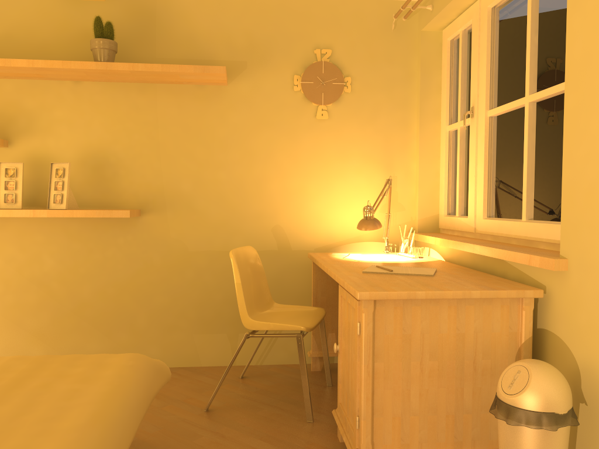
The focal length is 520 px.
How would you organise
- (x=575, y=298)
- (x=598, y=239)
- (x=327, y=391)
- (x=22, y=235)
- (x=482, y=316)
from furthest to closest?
(x=22, y=235) → (x=327, y=391) → (x=482, y=316) → (x=575, y=298) → (x=598, y=239)

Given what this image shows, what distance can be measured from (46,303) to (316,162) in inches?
72.5

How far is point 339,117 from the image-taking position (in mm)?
3252

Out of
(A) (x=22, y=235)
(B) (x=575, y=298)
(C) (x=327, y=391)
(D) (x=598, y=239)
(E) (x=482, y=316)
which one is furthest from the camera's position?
(A) (x=22, y=235)

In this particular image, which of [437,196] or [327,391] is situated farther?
[437,196]

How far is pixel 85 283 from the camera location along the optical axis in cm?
313

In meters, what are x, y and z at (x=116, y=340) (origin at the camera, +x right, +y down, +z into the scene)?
(-1.11, 0.71, 3.16)

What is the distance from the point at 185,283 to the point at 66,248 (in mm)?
732

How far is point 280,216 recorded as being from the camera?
127 inches

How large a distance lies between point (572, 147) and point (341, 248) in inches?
68.2

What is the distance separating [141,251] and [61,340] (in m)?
0.72

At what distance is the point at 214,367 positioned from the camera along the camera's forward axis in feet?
10.5

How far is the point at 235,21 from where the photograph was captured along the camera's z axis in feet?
10.4

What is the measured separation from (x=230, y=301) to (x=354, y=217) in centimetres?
94

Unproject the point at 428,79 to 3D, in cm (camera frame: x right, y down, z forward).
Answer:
(81, -91, 325)

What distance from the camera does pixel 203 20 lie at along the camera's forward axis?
3.14 meters

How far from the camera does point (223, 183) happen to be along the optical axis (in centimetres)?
319

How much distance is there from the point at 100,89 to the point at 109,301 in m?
1.28

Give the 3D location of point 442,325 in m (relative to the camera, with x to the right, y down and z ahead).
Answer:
(0.51, 0.36, 1.86)

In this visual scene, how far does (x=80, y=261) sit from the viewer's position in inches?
123

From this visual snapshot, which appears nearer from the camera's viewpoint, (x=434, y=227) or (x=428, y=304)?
(x=428, y=304)

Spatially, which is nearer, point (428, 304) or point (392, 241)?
point (428, 304)

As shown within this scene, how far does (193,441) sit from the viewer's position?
2.21 m
